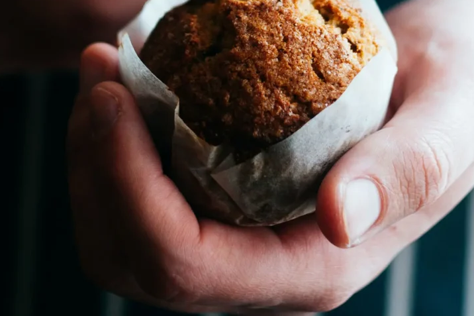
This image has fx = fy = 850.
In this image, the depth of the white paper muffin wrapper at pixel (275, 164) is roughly 24.2 cm.
